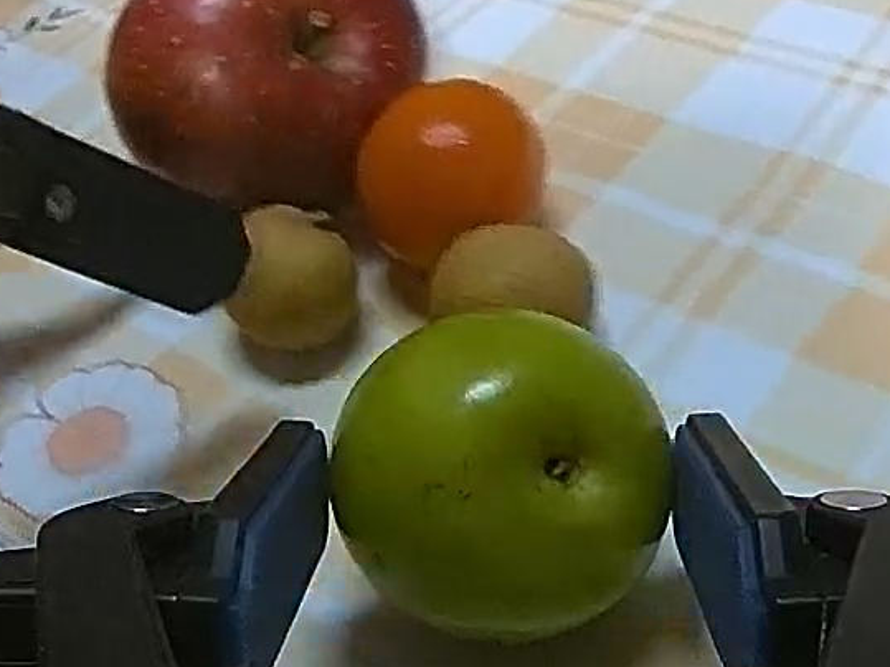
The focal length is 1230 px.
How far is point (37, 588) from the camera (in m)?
0.082
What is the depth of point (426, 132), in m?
0.223
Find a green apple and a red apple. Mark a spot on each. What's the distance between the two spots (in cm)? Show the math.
Green apple: at (496, 476), depth ≈ 12.9 cm
Red apple: at (258, 52), depth ≈ 22.6 cm
Difference in the image plane ≈ 7.0 cm
Depth difference = 22.6 - 12.9 = 9.7 cm
Total distance = √(difference in the image plane² + depth difference²) = √(7.0² + 9.7²) = 12.0 cm
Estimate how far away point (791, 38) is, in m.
0.280
